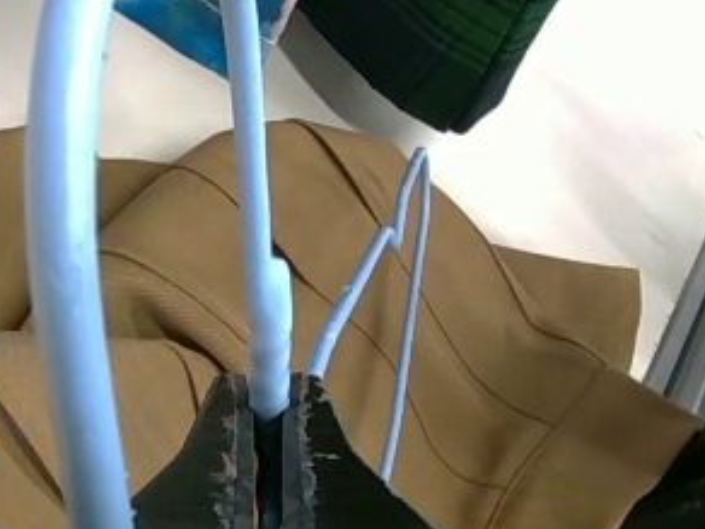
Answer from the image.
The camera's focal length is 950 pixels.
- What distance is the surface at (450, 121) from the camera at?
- Around 0.408 metres.
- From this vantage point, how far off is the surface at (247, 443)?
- Roughly 0.111 metres.
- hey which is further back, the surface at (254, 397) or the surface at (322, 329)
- Farther: the surface at (322, 329)
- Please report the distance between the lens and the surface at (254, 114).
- It's roughly 0.122 metres from the lens.
